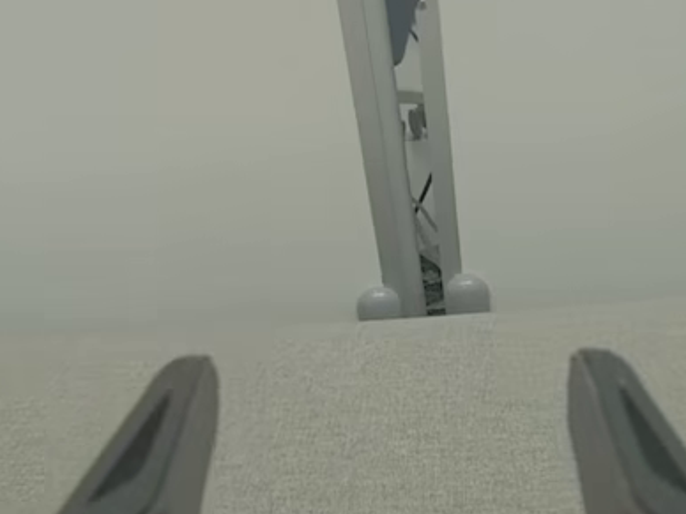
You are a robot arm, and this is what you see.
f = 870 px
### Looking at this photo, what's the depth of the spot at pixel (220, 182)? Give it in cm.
73.4

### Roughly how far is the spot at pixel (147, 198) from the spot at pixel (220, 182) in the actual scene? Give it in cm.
6.4

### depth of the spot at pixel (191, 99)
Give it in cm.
70.4

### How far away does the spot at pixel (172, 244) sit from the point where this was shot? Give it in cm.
76.1

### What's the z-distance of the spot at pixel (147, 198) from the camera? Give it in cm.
74.5

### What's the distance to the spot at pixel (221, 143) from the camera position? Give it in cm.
71.8

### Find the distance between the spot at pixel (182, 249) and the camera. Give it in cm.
76.4

